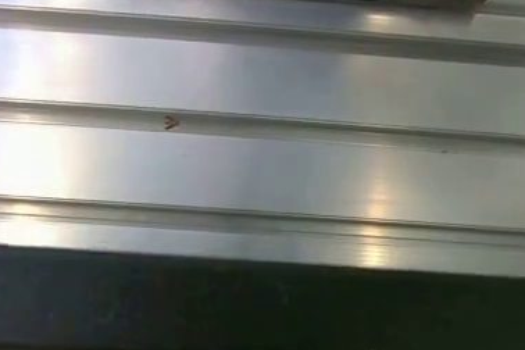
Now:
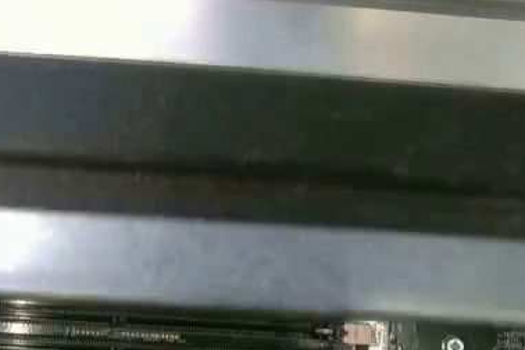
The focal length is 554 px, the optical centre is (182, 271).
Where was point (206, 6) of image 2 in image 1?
[229, 54]
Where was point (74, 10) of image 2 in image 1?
[99, 59]
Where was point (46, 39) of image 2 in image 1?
[72, 87]
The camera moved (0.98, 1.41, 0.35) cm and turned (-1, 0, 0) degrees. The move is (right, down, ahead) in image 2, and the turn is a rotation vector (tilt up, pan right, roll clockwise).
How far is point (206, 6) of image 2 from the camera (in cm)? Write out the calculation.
Same point in image 1: (229, 54)
Lens distortion: small
With the camera's turn undone = (229, 54) rotated by (1, 0, 0) degrees = (229, 43)
Disparity in y = 43 - 6 = 37 px
Pixels from centre = 43 - 271 = -228 px
Depth = (focal length · move down - pixels from centre · move ahead) / disparity = (554 · 1.41 - (-228) · 0.35) / 37 = (781.14 - (-79.8)) / 37 = 860.94 / 37 = 23.3 cm
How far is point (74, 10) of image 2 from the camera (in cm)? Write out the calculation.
Same point in image 1: (99, 59)
Lens distortion: small
With the camera's turn undone = (99, 59) rotated by (1, 0, 0) degrees = (98, 48)
Disparity in y = 48 - 10 = 38 px
Pixels from centre = 48 - 271 = -223 px
Depth = (focal length · move down - pixels from centre · move ahead) / disparity = (554 · 1.41 - (-223) · 0.35) / 38 = (781.14 - (-78.05)) / 38 = 859.19 / 38 = 22.6 cm
